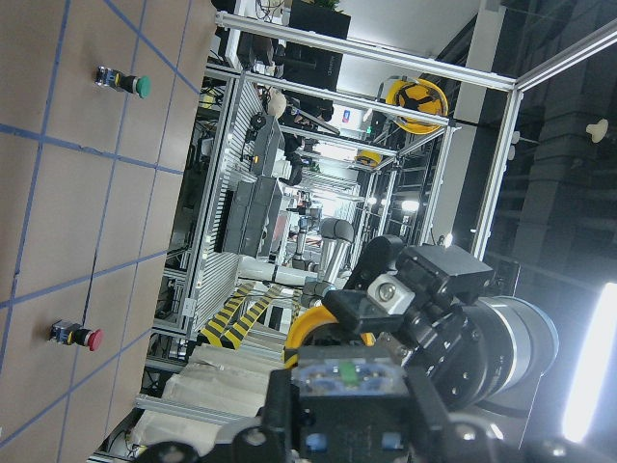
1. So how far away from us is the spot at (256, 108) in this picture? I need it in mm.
2372 millimeters.
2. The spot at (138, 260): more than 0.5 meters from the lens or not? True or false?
True.
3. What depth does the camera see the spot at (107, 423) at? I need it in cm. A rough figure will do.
117 centimeters.
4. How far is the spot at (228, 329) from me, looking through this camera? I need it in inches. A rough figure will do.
89 inches.
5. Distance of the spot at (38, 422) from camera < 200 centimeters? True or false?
True.
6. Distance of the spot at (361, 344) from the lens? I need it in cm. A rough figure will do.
17 centimeters.
